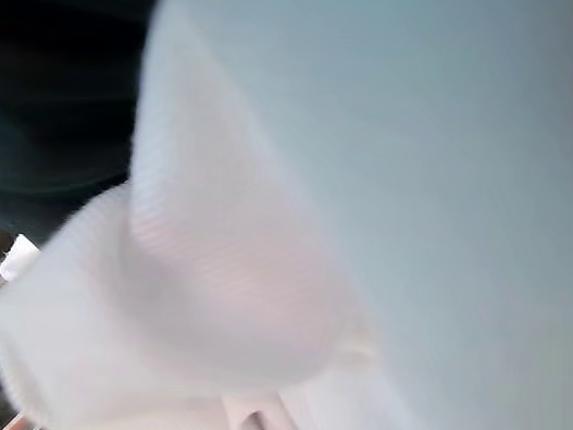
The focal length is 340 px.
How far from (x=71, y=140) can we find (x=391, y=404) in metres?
0.076

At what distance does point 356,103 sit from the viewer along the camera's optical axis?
0.066m

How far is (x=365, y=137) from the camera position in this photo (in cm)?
6.6

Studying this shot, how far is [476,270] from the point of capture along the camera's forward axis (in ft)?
0.179

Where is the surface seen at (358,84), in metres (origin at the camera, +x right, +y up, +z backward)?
(0.013, 0.024, -0.066)

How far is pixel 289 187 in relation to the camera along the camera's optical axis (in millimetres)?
67

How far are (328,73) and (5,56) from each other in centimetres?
5.2

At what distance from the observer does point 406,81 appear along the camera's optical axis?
0.214 ft

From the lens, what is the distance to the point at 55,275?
0.069 m

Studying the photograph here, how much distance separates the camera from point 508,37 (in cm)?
6.4

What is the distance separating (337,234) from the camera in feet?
0.211

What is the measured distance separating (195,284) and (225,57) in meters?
0.042

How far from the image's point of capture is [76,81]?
54mm

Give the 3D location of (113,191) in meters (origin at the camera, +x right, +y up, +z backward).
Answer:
(-0.032, 0.004, -0.063)

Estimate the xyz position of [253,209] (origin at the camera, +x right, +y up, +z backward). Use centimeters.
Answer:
(-0.7, 0.1, -7.0)

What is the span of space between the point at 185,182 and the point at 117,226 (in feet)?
0.051

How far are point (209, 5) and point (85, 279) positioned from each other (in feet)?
0.188
